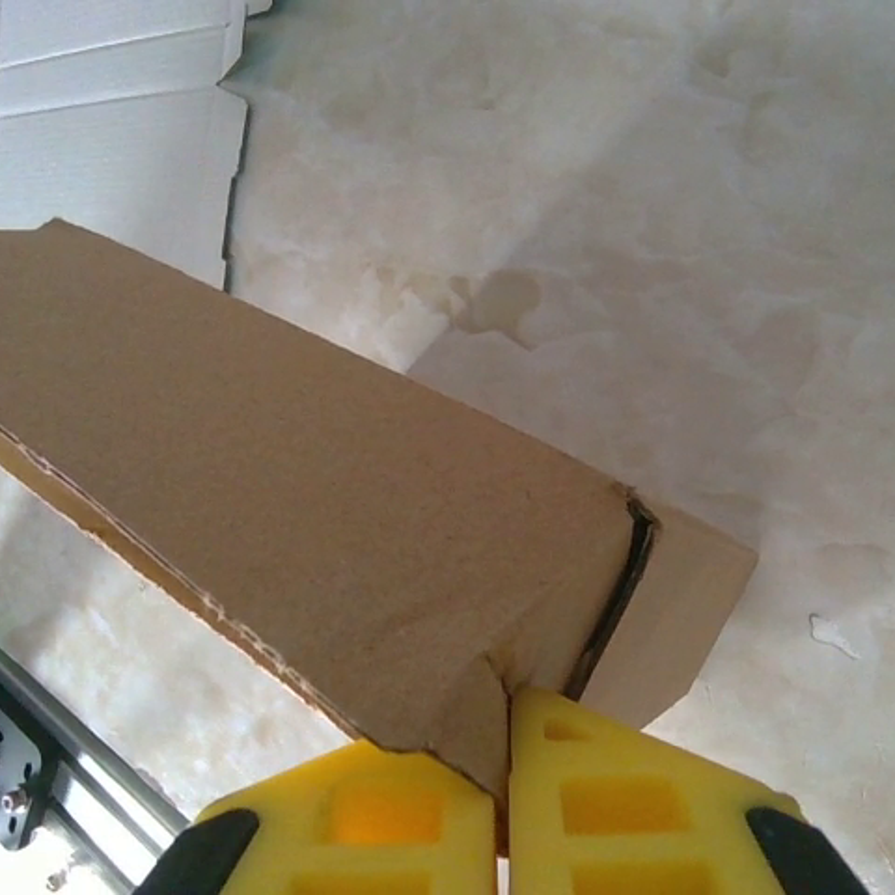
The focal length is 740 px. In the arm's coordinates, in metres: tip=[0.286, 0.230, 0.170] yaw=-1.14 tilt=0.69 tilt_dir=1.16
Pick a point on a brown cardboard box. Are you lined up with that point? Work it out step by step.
Brown cardboard box: at (398, 550)
Where the gripper would land if lowered vertically: (734, 588)
Gap right in the picture ≈ -0.008 m
Gap up in the picture ≈ 0.023 m
Picture right, in the arm's axes = (cos(yaw), sin(yaw)) = (cos(-1.14), sin(-1.14)) = (0.418, -0.909)
Picture up, in the arm's axes = (-sin(yaw), cos(yaw)) = (0.909, 0.418)
Move = gap right × picture right + gap up × picture up = -0.008 × (0.418, -0.909) + 0.023 × (0.909, 0.418) = (0.018, 0.017) m
New position = tip + move = (0.286, 0.230) + (0.018, 0.017) = (0.304, 0.247) m
Length of the move = √(0.018² + 0.017²) = 0.025 m
Lined up (within 0.02 m)? 0.025 ≥ 0.02, so no
